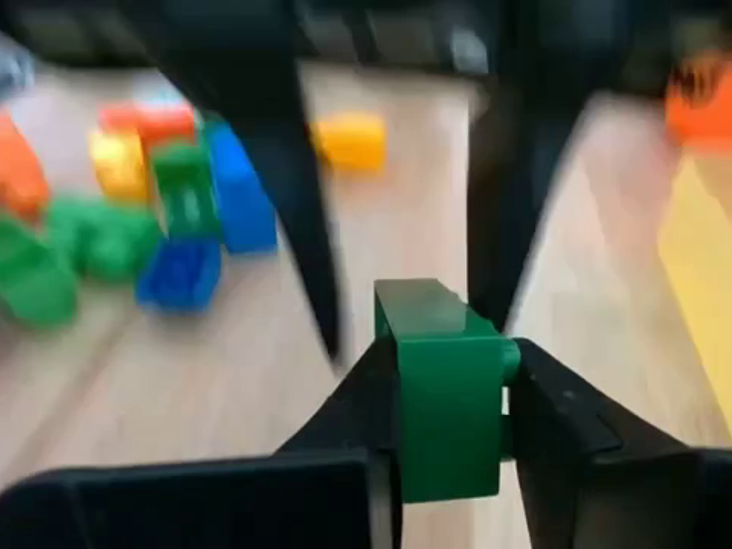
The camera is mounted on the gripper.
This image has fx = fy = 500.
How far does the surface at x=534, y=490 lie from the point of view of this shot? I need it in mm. 79 millimetres
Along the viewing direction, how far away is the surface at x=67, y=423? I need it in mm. 228 millimetres
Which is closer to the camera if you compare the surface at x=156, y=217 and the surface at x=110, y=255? The surface at x=110, y=255
